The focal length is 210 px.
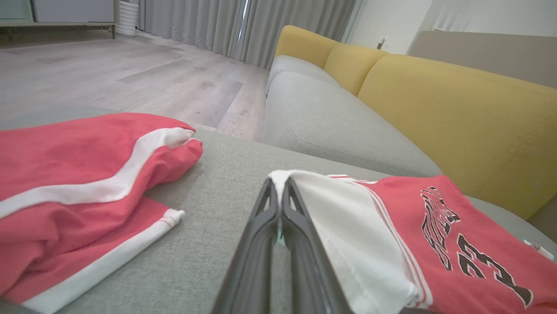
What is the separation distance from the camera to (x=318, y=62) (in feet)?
8.192

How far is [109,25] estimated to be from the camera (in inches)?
87.06

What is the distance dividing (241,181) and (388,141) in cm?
58.7

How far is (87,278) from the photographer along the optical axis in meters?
0.126

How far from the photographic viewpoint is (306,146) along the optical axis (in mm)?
566

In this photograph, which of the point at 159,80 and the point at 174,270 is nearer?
the point at 174,270

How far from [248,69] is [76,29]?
189.0cm

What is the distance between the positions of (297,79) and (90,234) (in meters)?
1.202

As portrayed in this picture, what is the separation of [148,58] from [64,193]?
7.542 feet

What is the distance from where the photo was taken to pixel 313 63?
2506 mm

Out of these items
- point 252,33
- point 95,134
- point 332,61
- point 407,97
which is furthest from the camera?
point 252,33

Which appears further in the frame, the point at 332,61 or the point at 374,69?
the point at 332,61

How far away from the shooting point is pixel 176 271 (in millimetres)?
154

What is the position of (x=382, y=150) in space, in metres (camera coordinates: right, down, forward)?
(0.307, -0.048, 0.627)

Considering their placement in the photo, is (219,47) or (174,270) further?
(219,47)

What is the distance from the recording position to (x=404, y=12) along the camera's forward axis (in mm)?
1719

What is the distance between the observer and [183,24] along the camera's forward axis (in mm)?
2984

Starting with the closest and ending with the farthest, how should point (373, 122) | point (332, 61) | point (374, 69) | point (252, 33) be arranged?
point (373, 122) → point (374, 69) → point (332, 61) → point (252, 33)

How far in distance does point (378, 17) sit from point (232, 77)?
5.397 ft

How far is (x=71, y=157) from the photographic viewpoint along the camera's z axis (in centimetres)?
18.0

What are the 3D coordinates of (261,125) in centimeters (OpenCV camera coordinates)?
(-11.1, -27.2, 140.7)

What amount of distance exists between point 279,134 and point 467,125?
63.5 cm

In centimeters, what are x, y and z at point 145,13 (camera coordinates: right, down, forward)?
(-185.1, -213.9, 286.1)
